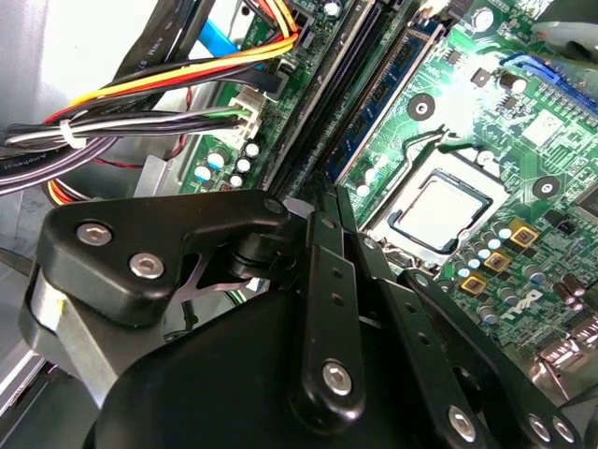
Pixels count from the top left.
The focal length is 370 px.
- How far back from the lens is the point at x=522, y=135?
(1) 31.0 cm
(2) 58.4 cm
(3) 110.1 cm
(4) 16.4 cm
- (4) 16.4 cm
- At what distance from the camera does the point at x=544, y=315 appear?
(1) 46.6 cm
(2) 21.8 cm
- (2) 21.8 cm
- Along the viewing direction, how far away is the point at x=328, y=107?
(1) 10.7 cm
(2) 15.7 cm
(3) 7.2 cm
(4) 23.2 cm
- (2) 15.7 cm
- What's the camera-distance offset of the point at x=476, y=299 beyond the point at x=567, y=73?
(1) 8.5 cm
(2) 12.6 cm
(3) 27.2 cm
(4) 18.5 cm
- (1) 8.5 cm
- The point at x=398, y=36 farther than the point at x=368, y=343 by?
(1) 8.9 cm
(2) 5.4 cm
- (2) 5.4 cm
